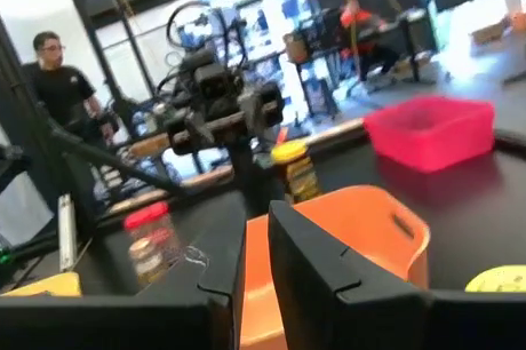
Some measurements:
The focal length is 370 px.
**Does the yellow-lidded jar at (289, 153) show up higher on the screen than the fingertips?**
yes

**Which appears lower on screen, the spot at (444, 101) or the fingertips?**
the fingertips

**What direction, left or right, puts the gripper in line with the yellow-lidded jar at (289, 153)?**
right

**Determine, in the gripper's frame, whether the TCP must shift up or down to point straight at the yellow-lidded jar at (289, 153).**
down

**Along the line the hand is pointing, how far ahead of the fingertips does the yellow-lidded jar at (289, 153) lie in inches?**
15.5

